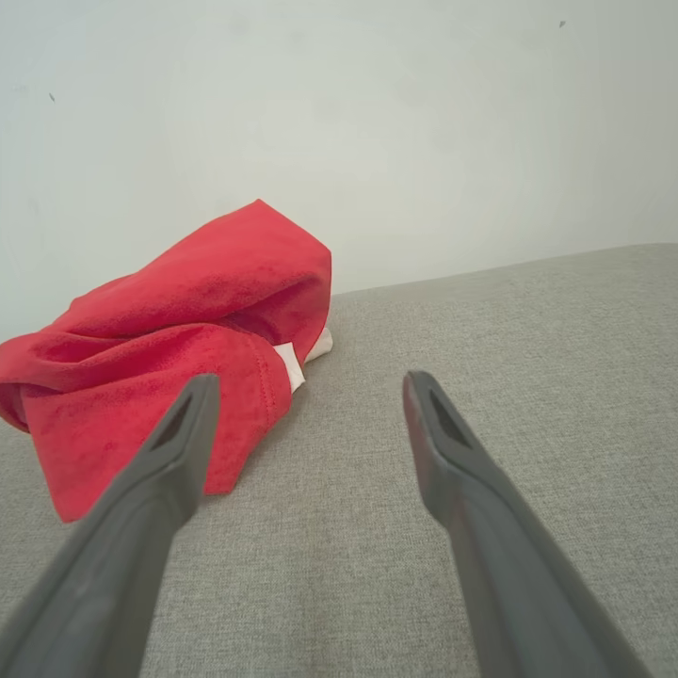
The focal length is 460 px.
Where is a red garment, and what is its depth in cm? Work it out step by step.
Position in the image: (228, 298)
Endpoints: (40, 459), (329, 293)
Apparent span = √((329 − 40)² + (459 − 293)²) = 333 px
Physical span ≈ 18.4 cm
Distance = focal length × physical span / apparent span = 460 × 18.4 / 333 = 25.4 cm
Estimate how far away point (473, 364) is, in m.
0.29
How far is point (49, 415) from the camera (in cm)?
21.7
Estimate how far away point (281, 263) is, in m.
0.27
